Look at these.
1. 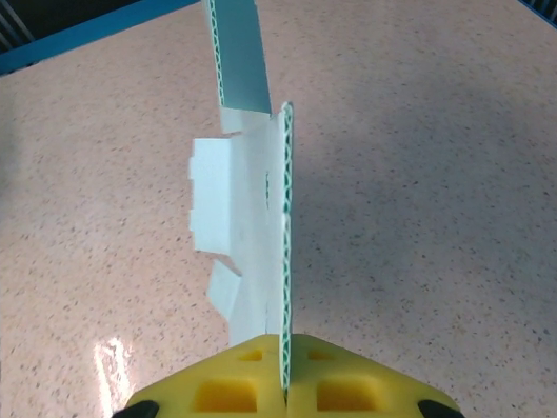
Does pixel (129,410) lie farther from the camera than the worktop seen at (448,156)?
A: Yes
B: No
B
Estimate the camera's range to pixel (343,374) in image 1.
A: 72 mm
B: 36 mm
A
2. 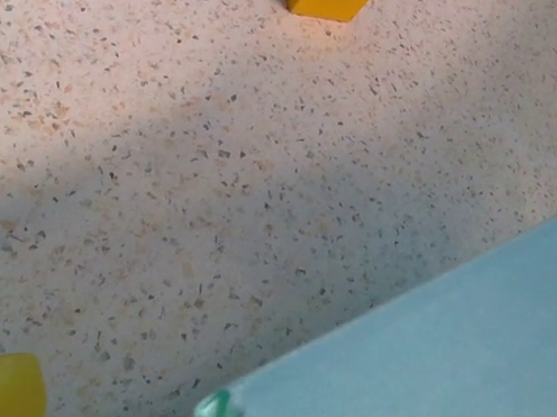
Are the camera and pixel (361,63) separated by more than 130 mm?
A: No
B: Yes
B
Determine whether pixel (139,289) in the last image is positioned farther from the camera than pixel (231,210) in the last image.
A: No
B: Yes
A
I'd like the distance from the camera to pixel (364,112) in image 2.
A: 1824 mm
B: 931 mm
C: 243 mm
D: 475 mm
C
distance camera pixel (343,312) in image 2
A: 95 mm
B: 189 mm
B
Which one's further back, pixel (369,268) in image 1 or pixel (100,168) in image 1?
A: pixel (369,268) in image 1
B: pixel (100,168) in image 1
B
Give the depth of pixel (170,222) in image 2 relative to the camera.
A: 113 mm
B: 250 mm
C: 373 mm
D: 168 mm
D
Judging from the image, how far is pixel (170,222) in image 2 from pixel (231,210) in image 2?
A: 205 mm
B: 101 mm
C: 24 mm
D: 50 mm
C
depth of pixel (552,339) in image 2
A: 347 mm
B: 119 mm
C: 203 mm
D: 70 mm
D
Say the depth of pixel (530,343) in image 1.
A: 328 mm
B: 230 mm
A
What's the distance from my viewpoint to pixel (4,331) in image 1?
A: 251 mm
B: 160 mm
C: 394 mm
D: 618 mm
C
